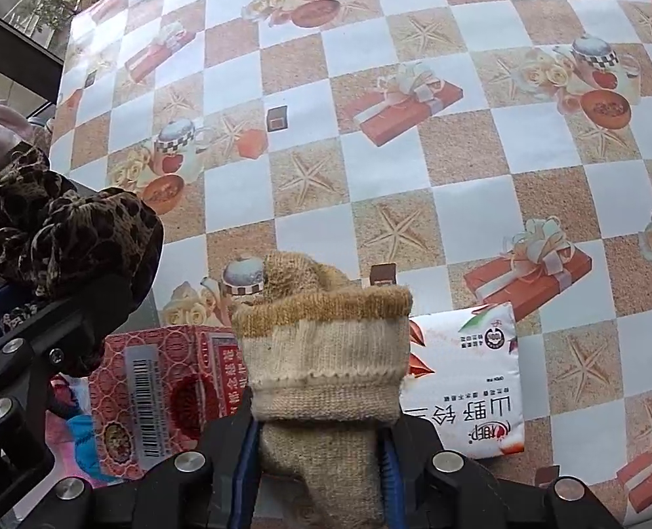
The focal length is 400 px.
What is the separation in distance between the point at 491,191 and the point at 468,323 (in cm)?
12.4

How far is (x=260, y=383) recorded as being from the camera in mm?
89

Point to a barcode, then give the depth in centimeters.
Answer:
[158, 403], 17.1 centimeters

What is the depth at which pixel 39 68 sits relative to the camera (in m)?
0.820

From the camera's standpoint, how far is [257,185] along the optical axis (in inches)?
13.67

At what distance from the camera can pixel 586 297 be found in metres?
0.263

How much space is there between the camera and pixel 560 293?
0.882ft

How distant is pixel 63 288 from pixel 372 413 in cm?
9.5

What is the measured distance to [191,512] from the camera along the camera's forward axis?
0.064m

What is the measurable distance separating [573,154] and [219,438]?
1.079 feet

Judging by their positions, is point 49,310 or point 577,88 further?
point 577,88

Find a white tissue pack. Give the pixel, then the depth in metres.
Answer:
(466, 390), 0.216 metres

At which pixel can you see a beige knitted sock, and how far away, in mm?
[328,377], 86 mm

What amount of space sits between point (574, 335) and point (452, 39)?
0.280 m

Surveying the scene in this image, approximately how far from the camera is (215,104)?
14.80 inches

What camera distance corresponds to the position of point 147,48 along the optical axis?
1.375ft

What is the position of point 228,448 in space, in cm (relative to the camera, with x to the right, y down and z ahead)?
(-2.2, 4.1, 8.2)

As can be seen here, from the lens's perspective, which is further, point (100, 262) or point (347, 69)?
point (347, 69)

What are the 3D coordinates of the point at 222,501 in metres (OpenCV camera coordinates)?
(-0.020, 0.046, 0.067)

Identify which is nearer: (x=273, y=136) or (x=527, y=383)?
(x=527, y=383)
